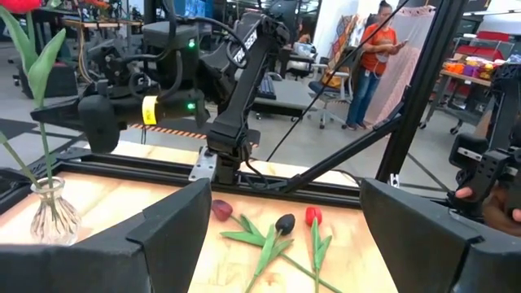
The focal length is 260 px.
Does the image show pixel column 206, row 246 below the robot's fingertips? yes
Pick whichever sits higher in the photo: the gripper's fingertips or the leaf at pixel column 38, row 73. the leaf at pixel column 38, row 73
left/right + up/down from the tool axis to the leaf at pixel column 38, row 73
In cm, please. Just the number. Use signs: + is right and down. -28.0, -3.4
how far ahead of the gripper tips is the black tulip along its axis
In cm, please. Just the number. 32.2
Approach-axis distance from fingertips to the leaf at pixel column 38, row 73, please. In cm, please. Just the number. 22.8
